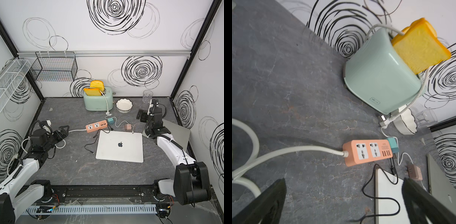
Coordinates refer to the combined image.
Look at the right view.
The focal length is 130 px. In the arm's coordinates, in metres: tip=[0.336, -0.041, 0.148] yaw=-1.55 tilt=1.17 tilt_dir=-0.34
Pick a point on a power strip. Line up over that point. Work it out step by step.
Power strip: at (367, 153)
Going straight down, the gripper lands at: (282, 192)
Gap right in the image ≈ 0.164 m
Gap up in the image ≈ 0.078 m
Image right, in the arm's axes = (cos(yaw), sin(yaw)) = (cos(-1.55), sin(-1.55)) = (0.021, -1.000)
Image up, in the arm's axes = (-sin(yaw), cos(yaw)) = (1.000, 0.021)
Move = gap right × image right + gap up × image up = 0.164 × (0.021, -1.000) + 0.078 × (1.000, 0.021) = (0.081, -0.162) m
Target = tip + move = (0.336, -0.041) + (0.081, -0.162) = (0.417, -0.203) m
Length of the move = √(0.081² + (-0.162)²) = 0.181 m
Lined up already (within 0.02 m)? 0.181 ≥ 0.02, so no
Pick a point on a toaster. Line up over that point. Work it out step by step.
Toaster: at (378, 77)
Going straight down, the gripper lands at: (282, 192)
Gap right in the image ≈ 0.153 m
Gap up in the image ≈ 0.247 m
Image right, in the arm's axes = (cos(yaw), sin(yaw)) = (cos(-1.55), sin(-1.55)) = (0.021, -1.000)
Image up, in the arm's axes = (-sin(yaw), cos(yaw)) = (1.000, 0.021)
Move = gap right × image right + gap up × image up = 0.153 × (0.021, -1.000) + 0.247 × (1.000, 0.021) = (0.250, -0.148) m
Target = tip + move = (0.336, -0.041) + (0.250, -0.148) = (0.586, -0.189) m
Length of the move = √(0.250² + (-0.148)²) = 0.291 m
Lined up already (within 0.02 m)? 0.291 ≥ 0.02, so no
